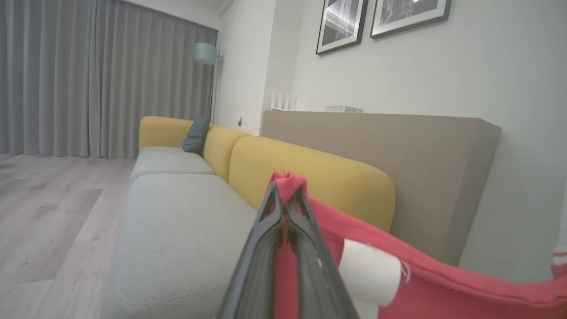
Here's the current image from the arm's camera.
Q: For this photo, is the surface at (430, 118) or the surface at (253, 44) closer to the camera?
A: The surface at (430, 118).
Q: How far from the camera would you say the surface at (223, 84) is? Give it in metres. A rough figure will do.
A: 2.9 m.
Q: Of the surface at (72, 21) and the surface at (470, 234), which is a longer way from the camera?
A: The surface at (72, 21).
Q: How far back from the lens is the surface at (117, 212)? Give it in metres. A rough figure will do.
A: 1.5 m.
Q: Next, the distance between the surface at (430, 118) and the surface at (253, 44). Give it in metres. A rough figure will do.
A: 1.9 m.
